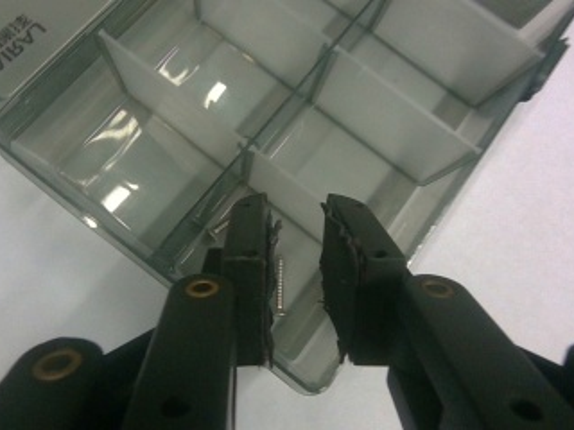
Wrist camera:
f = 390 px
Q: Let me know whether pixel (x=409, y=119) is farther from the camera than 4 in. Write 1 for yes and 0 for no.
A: 1
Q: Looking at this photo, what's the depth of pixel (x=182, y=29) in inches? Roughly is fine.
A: 7
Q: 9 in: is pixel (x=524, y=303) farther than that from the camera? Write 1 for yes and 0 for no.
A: 0
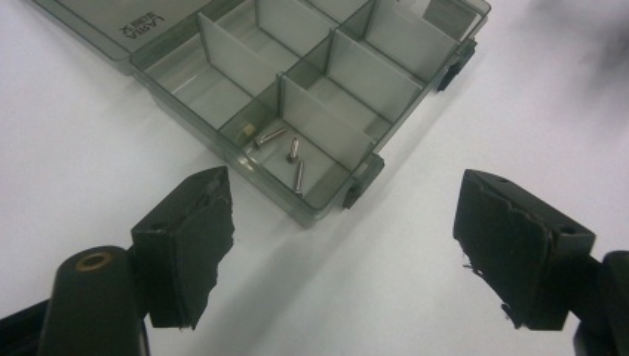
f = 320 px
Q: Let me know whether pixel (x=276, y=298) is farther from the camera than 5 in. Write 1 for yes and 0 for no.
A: 1
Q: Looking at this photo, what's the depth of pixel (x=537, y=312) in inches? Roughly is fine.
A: 3
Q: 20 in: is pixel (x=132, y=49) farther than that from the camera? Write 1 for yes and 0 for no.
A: 0
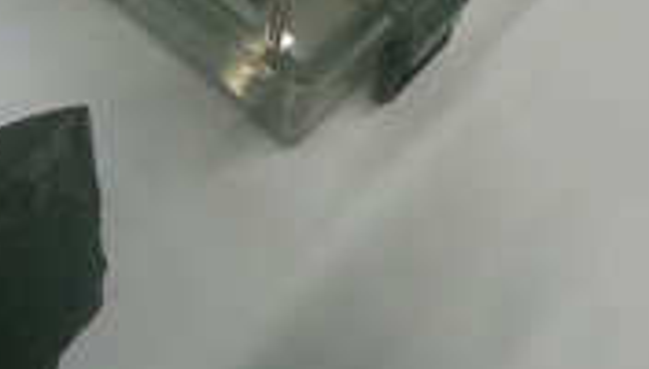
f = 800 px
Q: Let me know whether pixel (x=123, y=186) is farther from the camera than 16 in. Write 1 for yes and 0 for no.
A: 0
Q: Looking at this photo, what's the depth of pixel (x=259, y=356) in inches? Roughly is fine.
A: 7
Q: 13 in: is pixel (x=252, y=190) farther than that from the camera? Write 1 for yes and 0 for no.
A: 0
